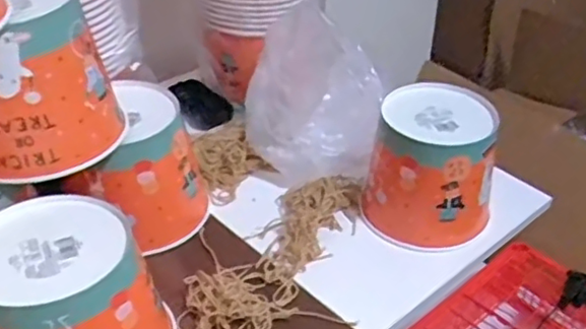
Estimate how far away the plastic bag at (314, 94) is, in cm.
76.3
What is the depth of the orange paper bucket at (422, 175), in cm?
72.6
